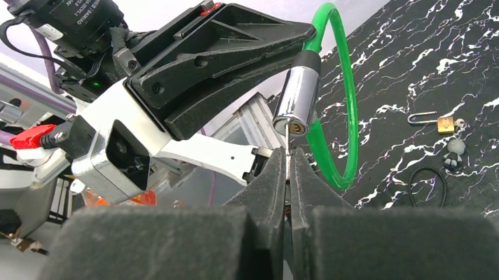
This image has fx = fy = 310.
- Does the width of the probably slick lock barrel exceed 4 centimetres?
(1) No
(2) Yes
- 1
